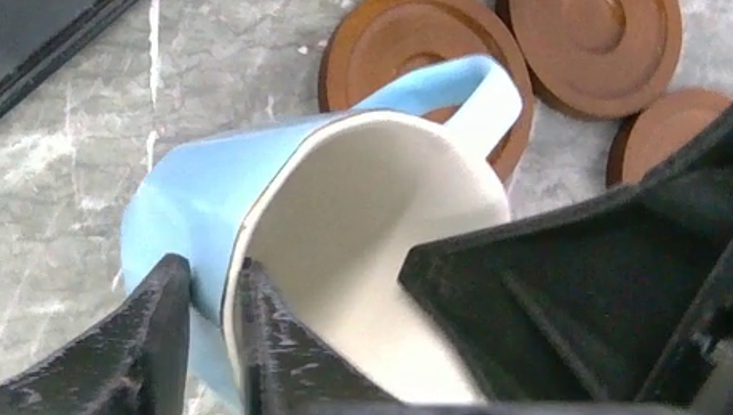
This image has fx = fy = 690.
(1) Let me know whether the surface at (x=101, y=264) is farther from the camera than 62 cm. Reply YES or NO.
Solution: NO
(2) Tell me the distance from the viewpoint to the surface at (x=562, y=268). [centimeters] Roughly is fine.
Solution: It's about 16 cm away.
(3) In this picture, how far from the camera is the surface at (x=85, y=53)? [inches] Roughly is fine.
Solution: I'd say 11 in.
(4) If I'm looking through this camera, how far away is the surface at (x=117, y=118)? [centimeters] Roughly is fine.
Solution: 28 cm, roughly.
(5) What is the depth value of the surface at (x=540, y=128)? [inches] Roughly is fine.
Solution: Roughly 15 in.
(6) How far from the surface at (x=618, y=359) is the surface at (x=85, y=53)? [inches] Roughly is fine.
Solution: I get 9 in.
